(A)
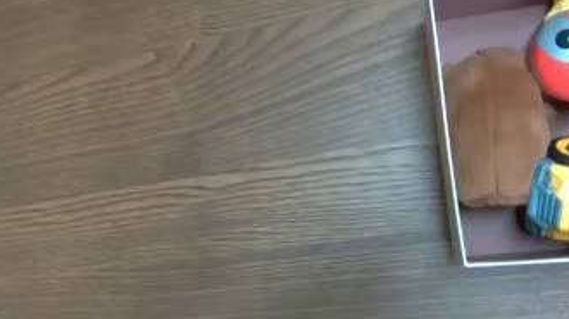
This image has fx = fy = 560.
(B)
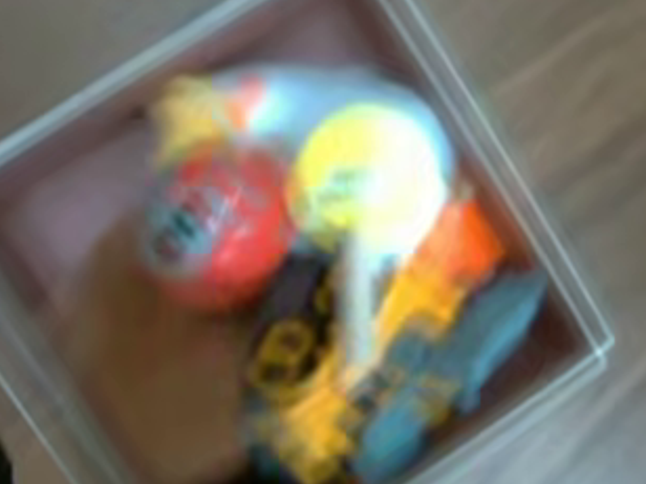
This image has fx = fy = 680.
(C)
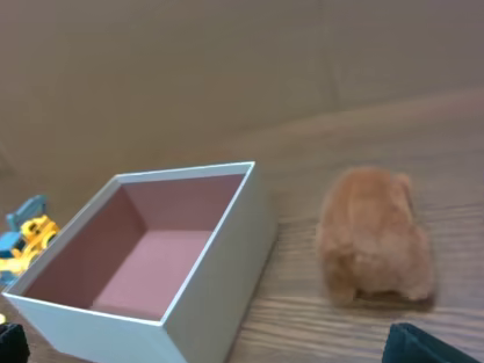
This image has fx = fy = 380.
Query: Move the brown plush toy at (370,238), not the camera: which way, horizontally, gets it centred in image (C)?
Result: left
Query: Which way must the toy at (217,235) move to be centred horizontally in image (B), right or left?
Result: right
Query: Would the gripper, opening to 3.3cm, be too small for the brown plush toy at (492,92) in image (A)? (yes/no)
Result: yes
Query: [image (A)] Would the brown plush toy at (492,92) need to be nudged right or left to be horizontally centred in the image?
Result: left
